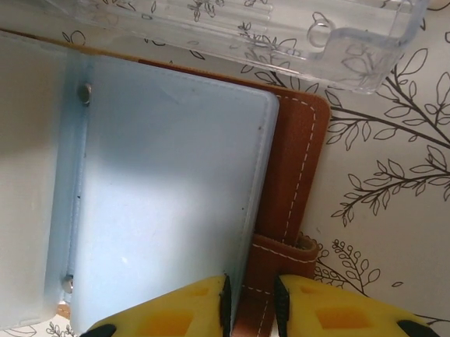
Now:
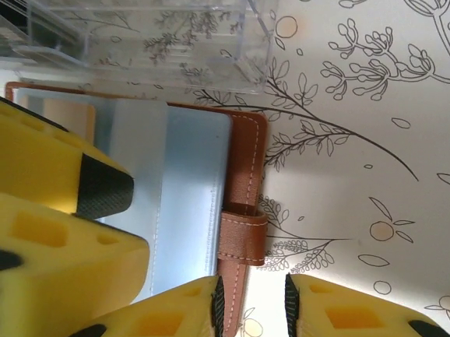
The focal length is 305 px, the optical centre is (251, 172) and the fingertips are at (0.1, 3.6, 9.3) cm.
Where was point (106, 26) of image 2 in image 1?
out of view
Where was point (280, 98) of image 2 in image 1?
[401, 107]
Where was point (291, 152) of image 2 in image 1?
[402, 191]
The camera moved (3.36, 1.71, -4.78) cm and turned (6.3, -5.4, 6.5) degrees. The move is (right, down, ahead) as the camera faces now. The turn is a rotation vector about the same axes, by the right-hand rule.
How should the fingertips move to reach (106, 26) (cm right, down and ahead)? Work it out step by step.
In image 1: out of view, so can't triangulate
Depth ≈ 15.2 cm
Right of the camera = (x - centre x) × depth / focal length = (106 - 251) × 15.2 / 305 = -7.2 cm
Down from the camera = (y - centre y) × depth / focal length = (26 - 172) × 15.2 / 305 = -7.3 cm
From the fingertips = (right, down, depth) - fingertips = (-7.2, -7.3, 15.2) - (0.1, 3.6, 9.3) = (-7.3, -10.9, 5.9) cm
Between the fingers? no
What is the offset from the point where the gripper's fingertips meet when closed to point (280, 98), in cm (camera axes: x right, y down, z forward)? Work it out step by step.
In image 1: (401, 107)
Lens distortion: small
Without the rotation = (401, 107) rotated by (-6.3, 5.4, -6.5) degrees = (428, 120)
Parallax in x = 428 - 280 = 148 px
Pixels from centre = 428 - 251 = 177 px
Depth = (focal length × move right - pixels from centre × move ahead) / parallax = (305 × 3.36 - 177 × (-4.78)) / 148 = (1024.8 - (-846.06)) / 148 = 1870.86 / 148 = 12.6 cm
Right of the camera = (x - centre x) × depth / focal length = (280 - 251) × 12.6 / 305 = 1.2 cm
Down from the camera = (y - centre y) × depth / focal length = (98 - 172) × 12.6 / 305 = -3.1 cm
From the fingertips = (right, down, depth) - fingertips = (1.2, -3.1, 12.6) - (0.1, 3.6, 9.3) = (1.1, -6.7, 3.3) cm
Between the fingers? no
